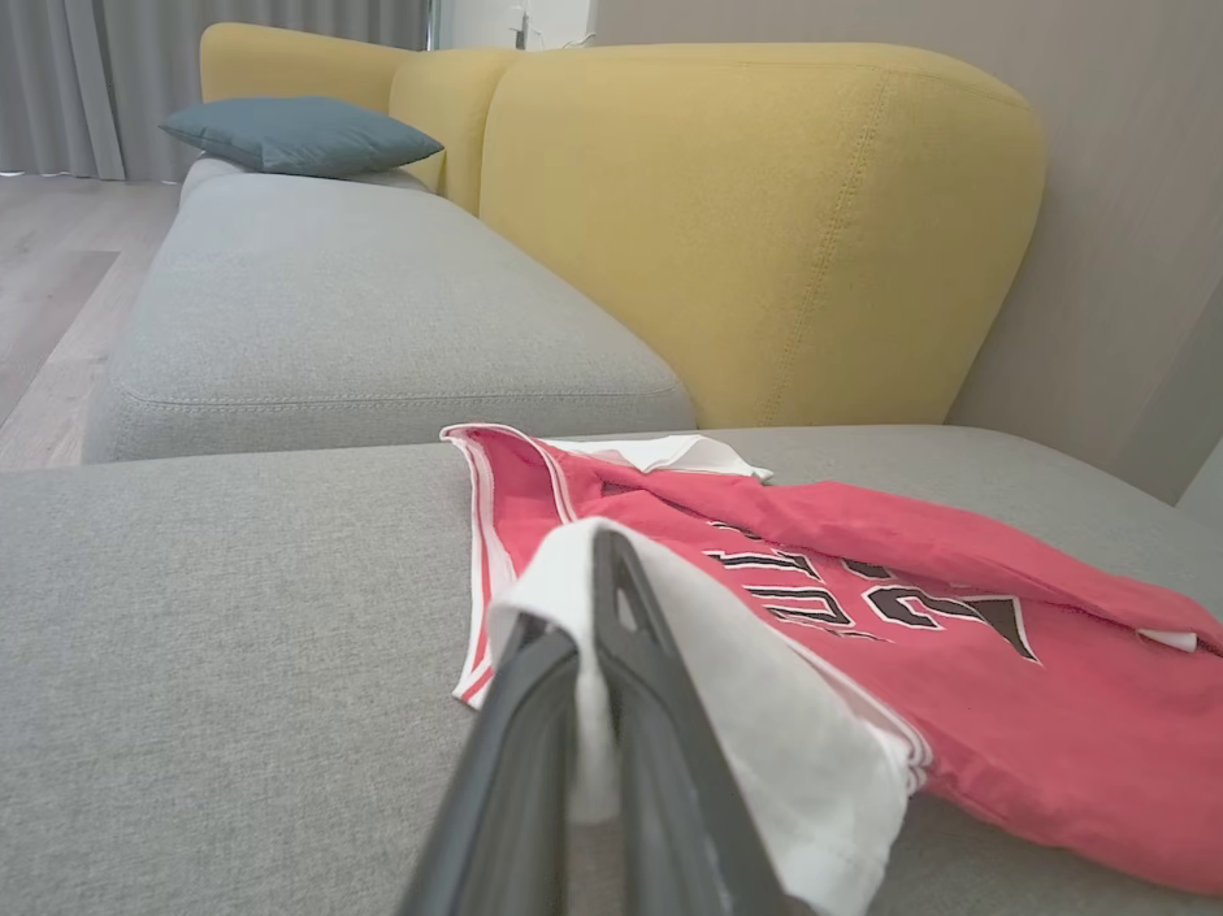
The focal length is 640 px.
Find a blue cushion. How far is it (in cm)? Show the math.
Location: (300, 134)
Edges: (161, 125), (441, 146)
Apparent size = √((441 - 161)² + (146 - 125)²) = 281 px
True size ≈ 65.1 cm
Depth = focal length · true size / apparent size = 640 · 65.1 / 281 = 148.3 cm
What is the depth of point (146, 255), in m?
1.867
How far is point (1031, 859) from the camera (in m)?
0.205
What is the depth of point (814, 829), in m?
0.125
